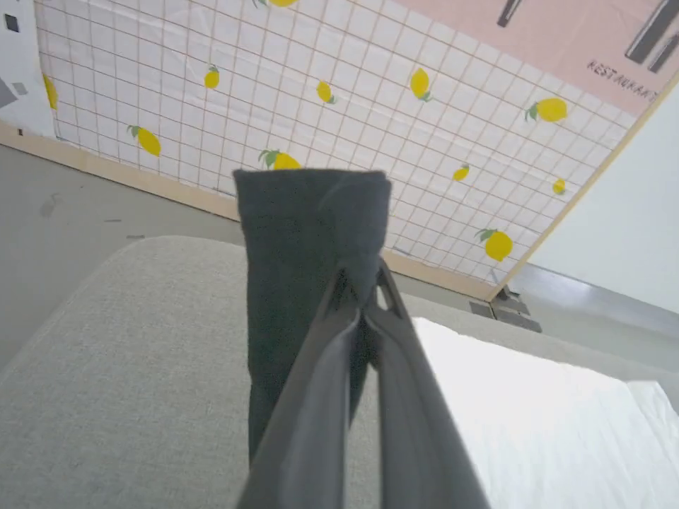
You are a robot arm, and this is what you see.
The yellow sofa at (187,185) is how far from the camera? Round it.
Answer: Not visible.
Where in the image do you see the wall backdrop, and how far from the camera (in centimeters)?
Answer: (321,92), 73 cm
